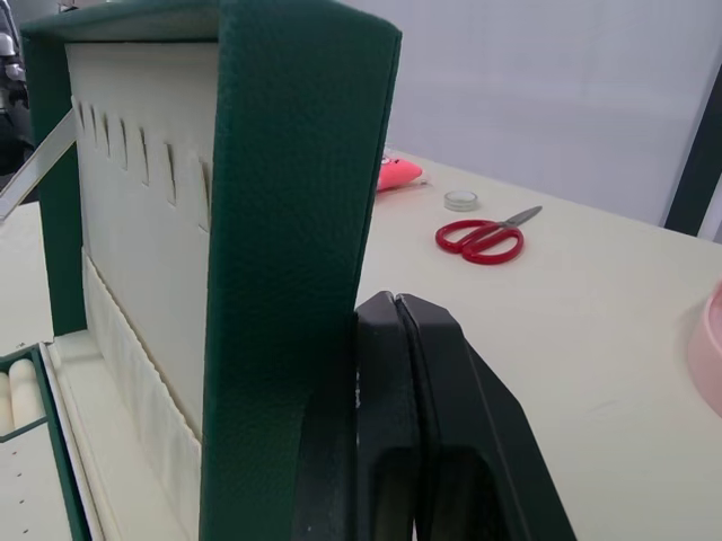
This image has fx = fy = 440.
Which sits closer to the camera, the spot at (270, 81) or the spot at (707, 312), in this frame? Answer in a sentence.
For the spot at (270, 81) versus the spot at (707, 312), closer to the camera is the spot at (270, 81).
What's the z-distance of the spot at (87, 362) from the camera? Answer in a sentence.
Looking through the camera, the spot at (87, 362) is about 257 millimeters away.
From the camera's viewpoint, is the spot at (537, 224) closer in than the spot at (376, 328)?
Nope
